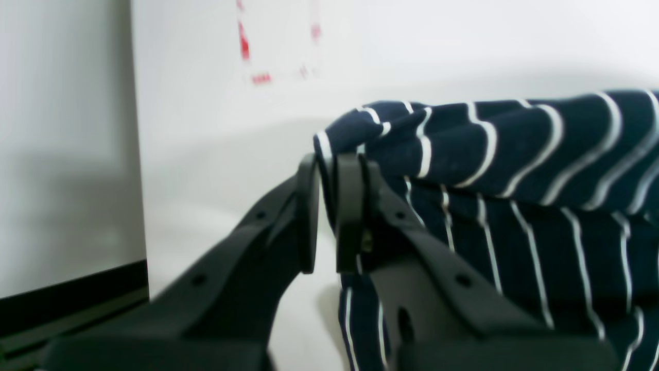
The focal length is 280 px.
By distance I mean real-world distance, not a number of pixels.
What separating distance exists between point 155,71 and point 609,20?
408 mm

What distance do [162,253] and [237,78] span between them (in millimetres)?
209

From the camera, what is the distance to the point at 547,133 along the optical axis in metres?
0.157

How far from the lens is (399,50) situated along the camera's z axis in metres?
0.223

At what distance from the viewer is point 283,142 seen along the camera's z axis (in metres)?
0.259

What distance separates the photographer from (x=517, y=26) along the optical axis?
195 millimetres

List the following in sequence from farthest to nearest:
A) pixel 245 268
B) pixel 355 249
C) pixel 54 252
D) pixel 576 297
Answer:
pixel 54 252, pixel 576 297, pixel 355 249, pixel 245 268

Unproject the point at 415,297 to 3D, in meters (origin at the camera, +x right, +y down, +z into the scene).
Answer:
(0.021, 0.028, 0.072)

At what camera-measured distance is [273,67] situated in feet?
0.862

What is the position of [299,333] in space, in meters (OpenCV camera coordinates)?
(-0.033, 0.133, 0.257)

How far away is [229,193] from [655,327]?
1.068ft

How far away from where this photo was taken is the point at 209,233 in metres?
0.291

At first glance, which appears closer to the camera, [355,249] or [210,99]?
[355,249]

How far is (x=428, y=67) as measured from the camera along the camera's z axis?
8.48 inches

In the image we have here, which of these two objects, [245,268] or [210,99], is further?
[210,99]

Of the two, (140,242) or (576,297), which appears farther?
(140,242)

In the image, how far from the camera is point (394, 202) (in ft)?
0.309

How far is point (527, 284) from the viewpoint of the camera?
0.179 meters

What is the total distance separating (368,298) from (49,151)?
48.2 centimetres

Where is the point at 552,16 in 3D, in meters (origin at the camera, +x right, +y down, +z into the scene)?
(0.148, -0.117, 0.188)

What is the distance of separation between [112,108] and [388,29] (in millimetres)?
441

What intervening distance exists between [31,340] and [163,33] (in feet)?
3.470

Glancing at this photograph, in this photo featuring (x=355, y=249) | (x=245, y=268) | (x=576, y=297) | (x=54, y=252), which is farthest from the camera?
(x=54, y=252)
